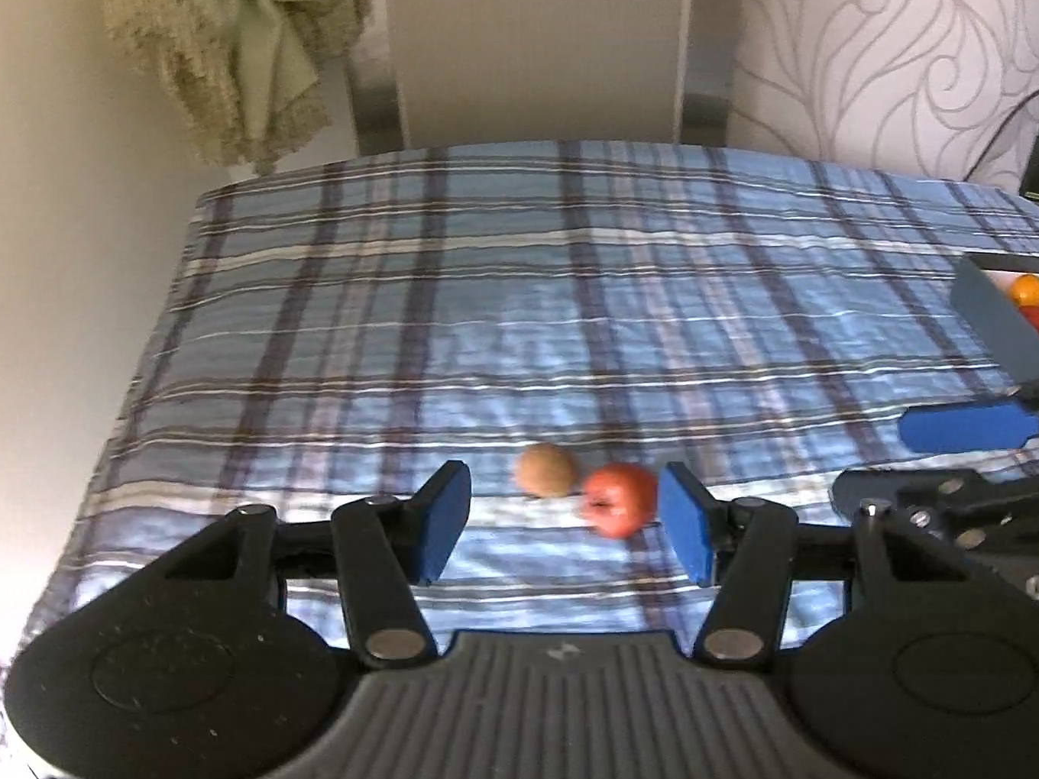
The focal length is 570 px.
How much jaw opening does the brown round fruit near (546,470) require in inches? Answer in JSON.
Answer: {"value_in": 1.1}
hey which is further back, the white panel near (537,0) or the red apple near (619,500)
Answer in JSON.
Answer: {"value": "white panel"}
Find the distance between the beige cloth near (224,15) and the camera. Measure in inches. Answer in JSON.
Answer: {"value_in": 12.5}
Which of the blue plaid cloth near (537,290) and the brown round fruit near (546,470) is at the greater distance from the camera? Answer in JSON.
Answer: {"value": "blue plaid cloth"}
